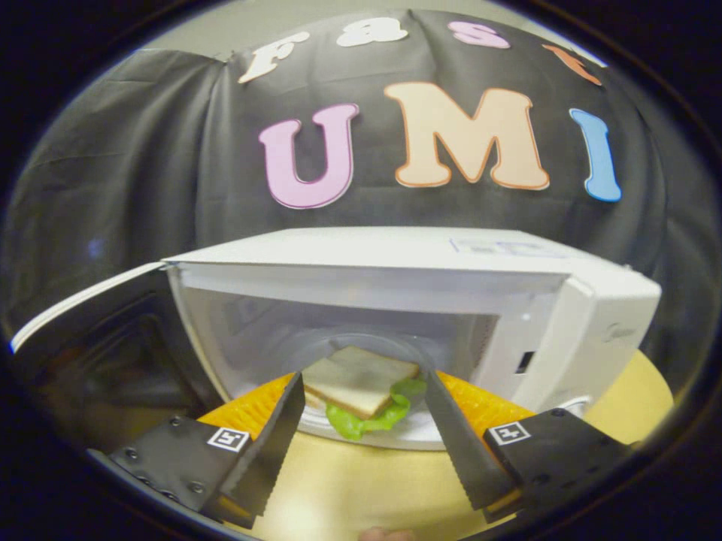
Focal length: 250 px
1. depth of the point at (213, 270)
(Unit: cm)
19.4cm
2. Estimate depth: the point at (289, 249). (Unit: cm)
23.2cm
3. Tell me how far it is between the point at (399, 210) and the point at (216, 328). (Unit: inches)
18.2in
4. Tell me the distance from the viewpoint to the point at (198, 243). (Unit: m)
0.705m
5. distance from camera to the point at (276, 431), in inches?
3.1in
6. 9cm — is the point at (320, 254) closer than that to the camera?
no
